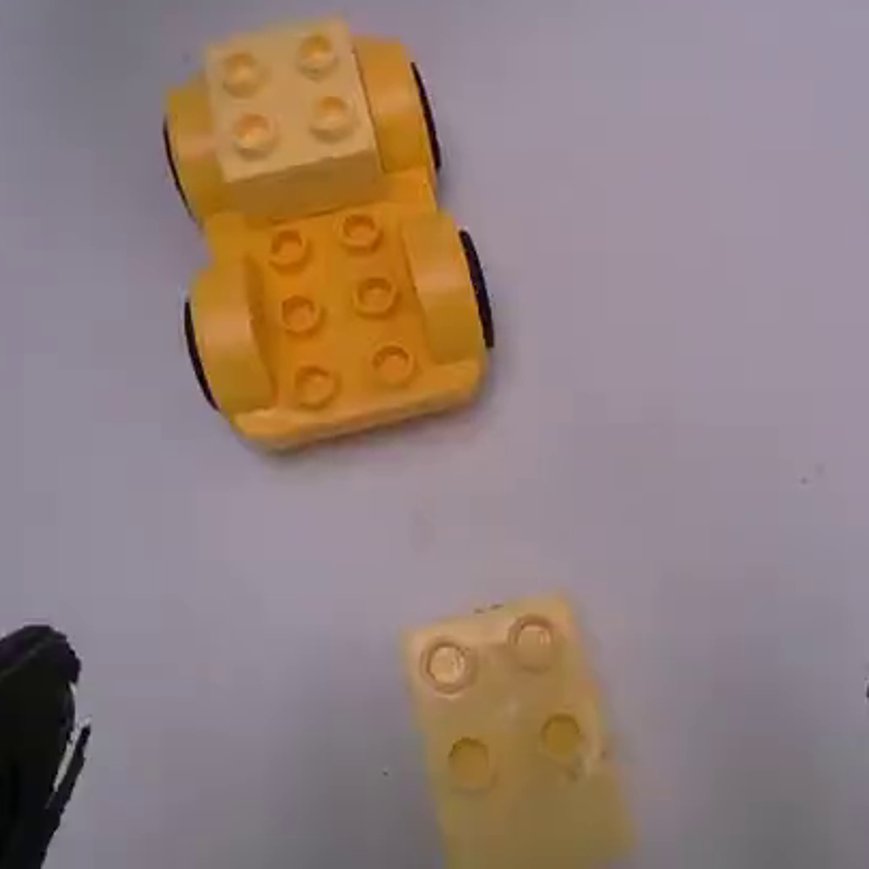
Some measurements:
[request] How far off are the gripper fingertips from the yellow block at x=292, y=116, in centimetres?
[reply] 12
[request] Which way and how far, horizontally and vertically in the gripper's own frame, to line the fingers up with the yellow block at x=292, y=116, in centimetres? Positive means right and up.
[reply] [-4, 4]
